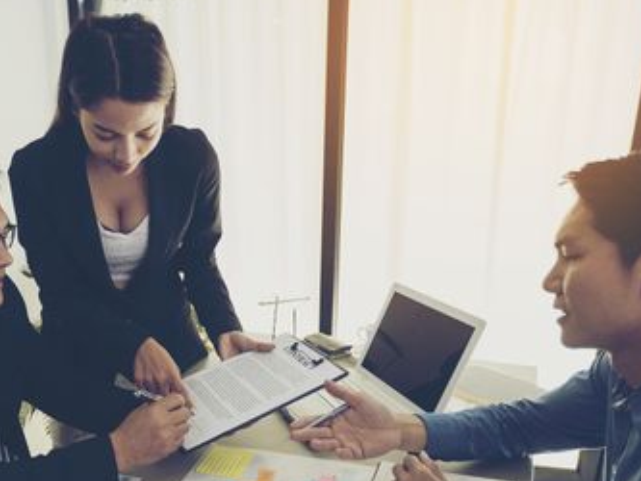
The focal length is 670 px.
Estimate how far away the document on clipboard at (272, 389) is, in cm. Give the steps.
Opposite edges: (182, 447), (347, 371)
True size: about 38.3 cm
Apparent size = sqrt((347 - 182)^2 + (447 - 371)^2) = 182 px
Distance = focal length * true size / apparent size = 670 * 38.3 / 182 = 141.0 cm
